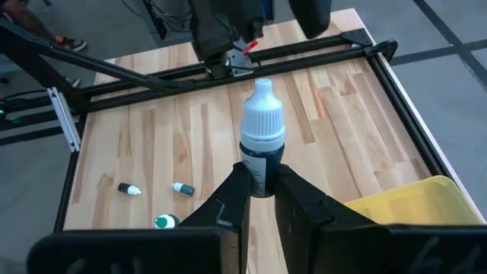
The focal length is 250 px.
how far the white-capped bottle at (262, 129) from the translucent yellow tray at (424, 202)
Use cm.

Around 46.9 cm.

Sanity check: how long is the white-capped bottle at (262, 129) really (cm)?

It comes to about 4.8 cm.

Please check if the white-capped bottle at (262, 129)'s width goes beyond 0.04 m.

No.

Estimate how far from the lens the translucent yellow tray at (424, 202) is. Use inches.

Close to 16.6 in.

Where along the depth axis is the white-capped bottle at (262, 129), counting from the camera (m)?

Approximately 0.089 m.

